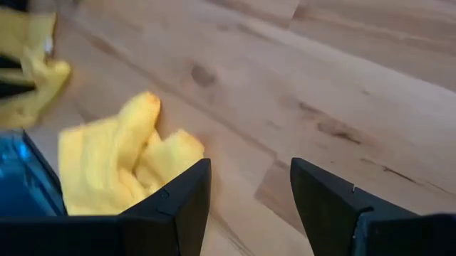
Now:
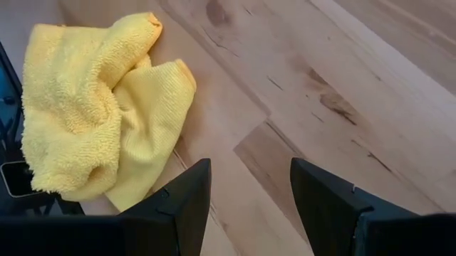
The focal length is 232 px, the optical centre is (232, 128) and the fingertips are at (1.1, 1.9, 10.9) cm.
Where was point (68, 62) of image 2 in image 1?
[92, 158]
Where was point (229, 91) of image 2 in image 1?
[233, 143]
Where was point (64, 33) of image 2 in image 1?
[84, 132]
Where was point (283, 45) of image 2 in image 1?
[269, 88]
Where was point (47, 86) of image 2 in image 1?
[80, 184]
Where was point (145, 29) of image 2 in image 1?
[146, 108]
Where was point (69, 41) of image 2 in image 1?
[89, 139]
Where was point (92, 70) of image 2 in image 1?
[111, 159]
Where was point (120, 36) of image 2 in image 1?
[127, 121]
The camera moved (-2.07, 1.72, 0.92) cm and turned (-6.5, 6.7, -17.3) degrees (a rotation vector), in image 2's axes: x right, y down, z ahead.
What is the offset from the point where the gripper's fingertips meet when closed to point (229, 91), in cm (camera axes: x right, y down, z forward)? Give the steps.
Same point in image 1: (233, 143)
Lens distortion: small
Corrected for the turn = (233, 143) rotated by (6.5, -6.7, 17.3) degrees = (206, 113)
Disparity in x = 206 - 229 = -23 px
Pixels from centre = 206 - 232 = -26 px
Depth = (focal length * move right - pixels from centre * move ahead) / disparity = (232 * (-2.07) - (-26) * 0.92) / (-23) = (-480.24 - (-23.92)) / (-23) = -456.32 / (-23) = 19.8 cm
Right of the camera = (x - centre x) * depth / focal length = (229 - 232) * 19.8 / 232 = -0.3 cm
Down from the camera = (y - centre y) * depth / focal length = (91 - 128) * 19.8 / 232 = -3.2 cm
From the fingertips = (right, down, depth) - fingertips = (-0.3, -3.2, 19.8) - (1.1, 1.9, 10.9) = (-1.4, -5.1, 8.9) cm
Would closing now pinch that exact spot? no
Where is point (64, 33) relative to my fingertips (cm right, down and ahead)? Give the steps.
Same point in image 1: (84, 132)
Lens distortion: small
Corrected for the turn = (84, 132) rotated by (6.5, -6.7, 17.3) degrees = (50, 52)
Disparity in y = 52 - 33 = 19 px
Pixels from centre = 52 - 128 = -76 px
Depth = (focal length * move down - pixels from centre * move ahead) / disparity = (232 * 1.72 - (-76) * 0.92) / 19 = (399.04 - (-69.92)) / 19 = 468.96 / 19 = 24.7 cm
Right of the camera: about -18.1 cm
Down from the camera: about -10.3 cm
From the fingertips = (right, down, depth) - fingertips = (-18.1, -10.3, 24.7) - (1.1, 1.9, 10.9) = (-19.2, -12.2, 13.8) cm
Would closing now pinch that exact spot? no
